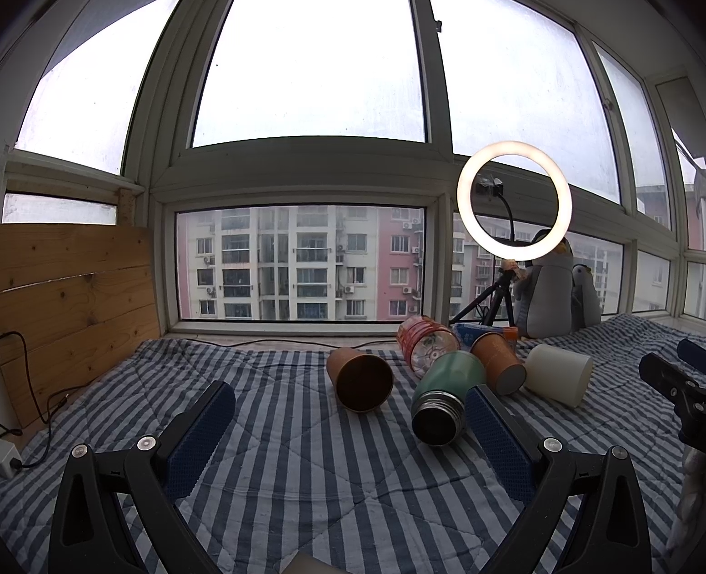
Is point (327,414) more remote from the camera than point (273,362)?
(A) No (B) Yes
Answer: A
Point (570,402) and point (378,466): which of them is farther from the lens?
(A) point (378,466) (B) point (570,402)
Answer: B
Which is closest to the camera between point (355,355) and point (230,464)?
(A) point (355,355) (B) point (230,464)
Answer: B
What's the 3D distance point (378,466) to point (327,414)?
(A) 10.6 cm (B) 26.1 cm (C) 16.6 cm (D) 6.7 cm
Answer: A
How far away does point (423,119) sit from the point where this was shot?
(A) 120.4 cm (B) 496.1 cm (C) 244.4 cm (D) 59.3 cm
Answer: D
